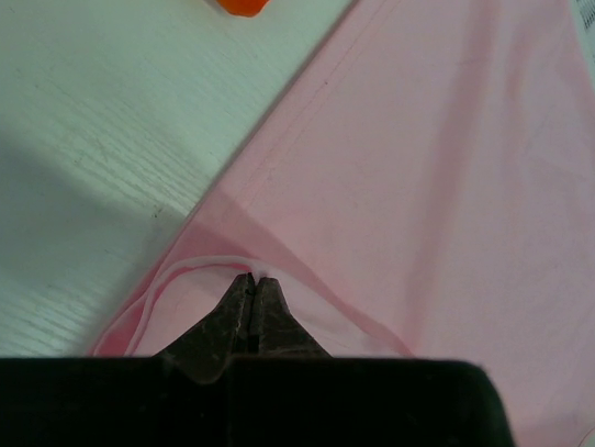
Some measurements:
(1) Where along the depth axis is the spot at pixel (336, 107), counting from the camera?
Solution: 21.3 cm
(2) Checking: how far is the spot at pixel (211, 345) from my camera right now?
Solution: 8.5 cm
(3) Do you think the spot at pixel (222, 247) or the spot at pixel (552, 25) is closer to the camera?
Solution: the spot at pixel (222, 247)
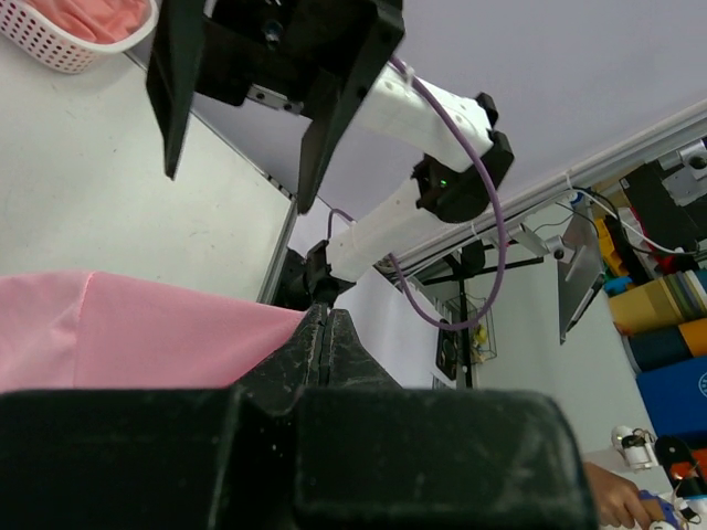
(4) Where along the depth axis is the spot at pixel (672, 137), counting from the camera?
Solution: 73.0 cm
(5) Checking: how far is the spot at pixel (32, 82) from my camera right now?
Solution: 57.4 cm
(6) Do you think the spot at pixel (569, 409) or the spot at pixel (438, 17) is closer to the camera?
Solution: the spot at pixel (438, 17)
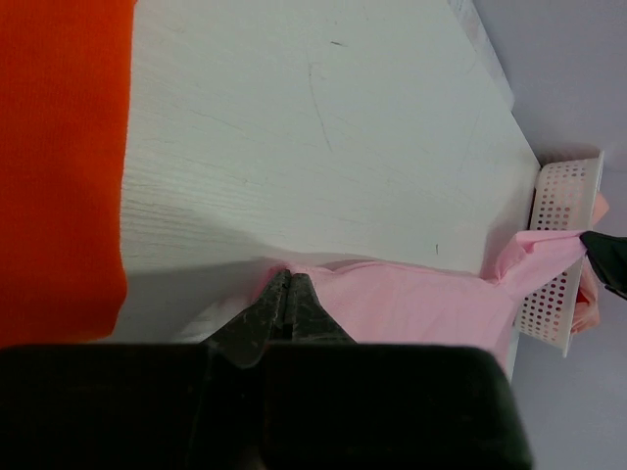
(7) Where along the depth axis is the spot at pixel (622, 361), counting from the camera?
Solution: 74.1 cm
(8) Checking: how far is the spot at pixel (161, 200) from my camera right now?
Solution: 11.9 cm
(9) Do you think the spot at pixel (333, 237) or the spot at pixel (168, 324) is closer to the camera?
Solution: the spot at pixel (168, 324)
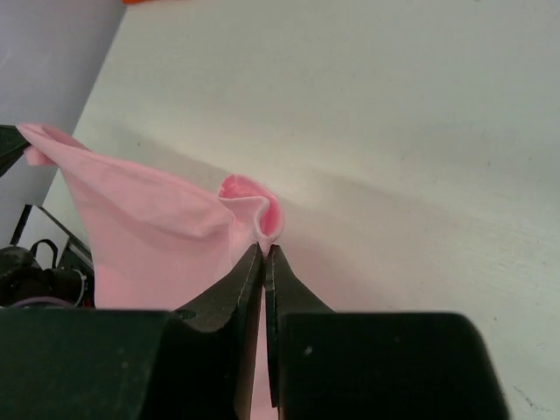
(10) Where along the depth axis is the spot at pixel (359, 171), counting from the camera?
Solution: 37.1 cm
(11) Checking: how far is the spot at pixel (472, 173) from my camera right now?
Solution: 31.1 cm
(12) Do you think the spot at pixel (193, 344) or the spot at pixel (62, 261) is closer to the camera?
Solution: the spot at pixel (193, 344)
